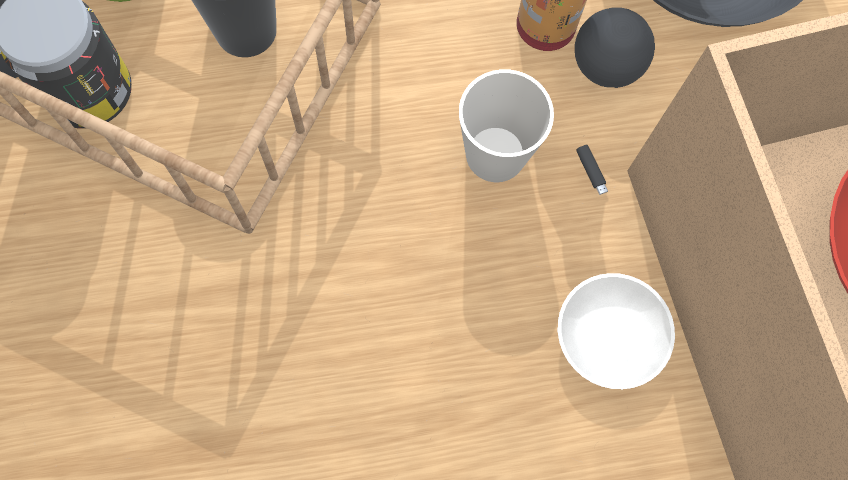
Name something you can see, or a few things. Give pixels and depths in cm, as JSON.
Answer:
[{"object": "ball", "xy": [614, 47], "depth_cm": 76.0}, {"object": "cup", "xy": [503, 122], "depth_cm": 79.2}]

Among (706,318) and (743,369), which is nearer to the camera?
(743,369)

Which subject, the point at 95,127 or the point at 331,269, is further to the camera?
the point at 331,269

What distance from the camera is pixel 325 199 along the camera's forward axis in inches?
30.84

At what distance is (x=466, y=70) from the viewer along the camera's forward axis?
820 millimetres

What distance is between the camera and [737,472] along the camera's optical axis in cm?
71.6

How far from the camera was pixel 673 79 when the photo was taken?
2.698 ft

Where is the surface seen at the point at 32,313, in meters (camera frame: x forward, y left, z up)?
(0.750, 0.313, -0.059)

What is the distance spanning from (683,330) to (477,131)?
0.773 ft

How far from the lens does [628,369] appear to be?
74.2cm

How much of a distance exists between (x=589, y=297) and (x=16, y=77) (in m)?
0.522

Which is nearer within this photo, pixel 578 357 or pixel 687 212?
pixel 687 212

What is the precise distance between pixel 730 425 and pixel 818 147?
0.263 meters

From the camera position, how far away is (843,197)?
2.465 feet

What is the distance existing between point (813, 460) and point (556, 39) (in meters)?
0.404

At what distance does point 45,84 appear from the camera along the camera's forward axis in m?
0.710

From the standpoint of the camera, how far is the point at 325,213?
78.0 cm

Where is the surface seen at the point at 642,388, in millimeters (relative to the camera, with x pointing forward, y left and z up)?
(744, -173, -118)
